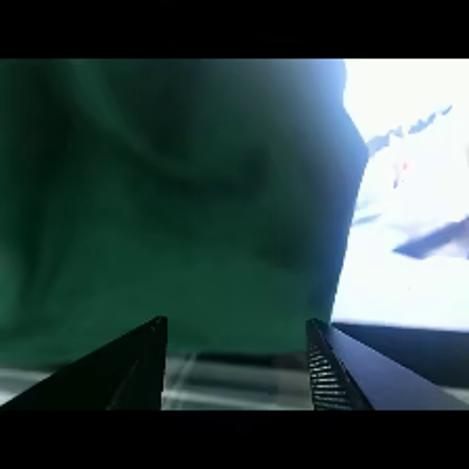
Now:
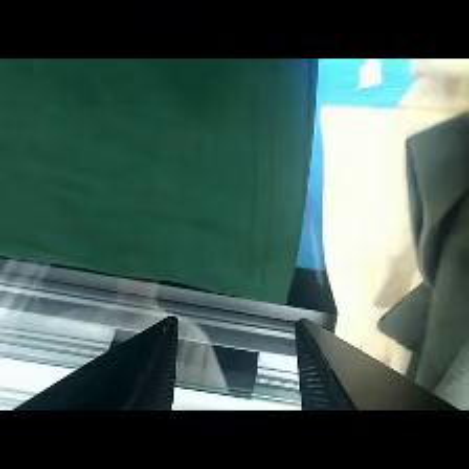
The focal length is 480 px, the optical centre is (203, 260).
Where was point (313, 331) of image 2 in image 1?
on the gripper
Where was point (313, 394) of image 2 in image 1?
on the gripper
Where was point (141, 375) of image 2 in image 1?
on the gripper
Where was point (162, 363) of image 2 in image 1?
on the gripper
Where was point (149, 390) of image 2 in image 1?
on the gripper
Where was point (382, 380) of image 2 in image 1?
on the gripper
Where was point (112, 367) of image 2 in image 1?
on the gripper
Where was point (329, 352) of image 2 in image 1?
on the gripper
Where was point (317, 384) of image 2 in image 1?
on the gripper
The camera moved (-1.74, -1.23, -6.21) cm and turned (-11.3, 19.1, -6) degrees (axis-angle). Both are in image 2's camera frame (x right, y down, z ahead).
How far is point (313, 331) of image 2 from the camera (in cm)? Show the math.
In image 1: it moves with the camera, so can't triangulate
Estimated depth: about 14.9 cm
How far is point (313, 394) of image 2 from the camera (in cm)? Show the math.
In image 1: it moves with the camera, so can't triangulate
Estimated depth: about 14.4 cm
